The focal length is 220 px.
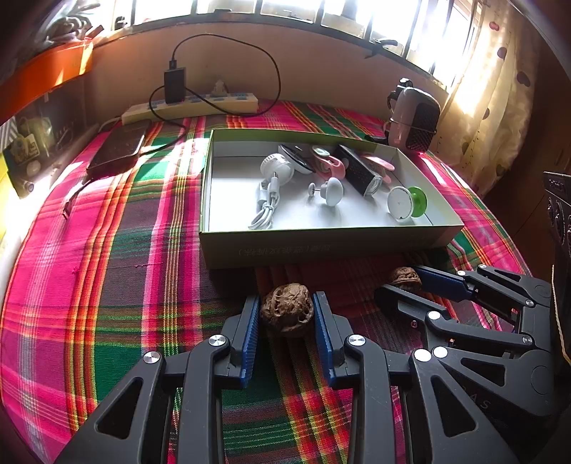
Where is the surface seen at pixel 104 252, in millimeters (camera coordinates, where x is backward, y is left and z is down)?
(-129, 141, 8)

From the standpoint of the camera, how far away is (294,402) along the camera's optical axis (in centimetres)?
9.5

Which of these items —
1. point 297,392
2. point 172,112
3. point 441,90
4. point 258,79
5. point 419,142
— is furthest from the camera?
point 441,90

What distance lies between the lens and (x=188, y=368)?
6.1 centimetres

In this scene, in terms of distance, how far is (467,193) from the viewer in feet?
1.079

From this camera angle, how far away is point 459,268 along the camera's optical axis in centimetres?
18.0

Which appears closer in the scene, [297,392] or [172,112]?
[297,392]

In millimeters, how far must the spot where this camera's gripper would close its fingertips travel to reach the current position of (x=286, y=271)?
22

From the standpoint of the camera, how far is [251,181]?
20.1 cm

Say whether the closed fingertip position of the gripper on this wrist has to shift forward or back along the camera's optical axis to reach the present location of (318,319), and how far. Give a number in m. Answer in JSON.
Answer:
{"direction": "back", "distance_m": 0.033}

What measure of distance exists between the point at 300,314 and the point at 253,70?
50.4 centimetres

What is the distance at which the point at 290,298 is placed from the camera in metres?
0.106

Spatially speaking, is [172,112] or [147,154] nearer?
[147,154]

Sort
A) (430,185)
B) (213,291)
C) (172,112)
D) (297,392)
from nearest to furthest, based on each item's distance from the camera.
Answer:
(297,392) < (213,291) < (430,185) < (172,112)

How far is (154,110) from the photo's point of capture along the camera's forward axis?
28.0cm

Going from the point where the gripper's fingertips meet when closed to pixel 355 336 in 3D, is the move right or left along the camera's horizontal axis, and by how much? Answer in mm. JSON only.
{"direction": "right", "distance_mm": 28}

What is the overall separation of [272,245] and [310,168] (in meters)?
0.114

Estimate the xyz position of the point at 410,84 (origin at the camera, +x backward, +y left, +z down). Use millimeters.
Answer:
(-293, -244, -308)

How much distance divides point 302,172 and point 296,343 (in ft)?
0.516

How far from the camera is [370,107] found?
0.505 meters

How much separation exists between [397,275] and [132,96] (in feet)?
1.881

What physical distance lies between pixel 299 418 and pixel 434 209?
243mm

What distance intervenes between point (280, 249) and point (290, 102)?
1.525ft

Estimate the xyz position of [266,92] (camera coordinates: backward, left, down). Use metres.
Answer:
(-0.427, 0.045, -0.349)

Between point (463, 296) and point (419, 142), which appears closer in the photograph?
point (463, 296)

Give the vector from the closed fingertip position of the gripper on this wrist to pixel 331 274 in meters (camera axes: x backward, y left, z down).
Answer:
(-0.021, -0.033, -0.012)

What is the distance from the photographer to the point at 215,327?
11.5 centimetres
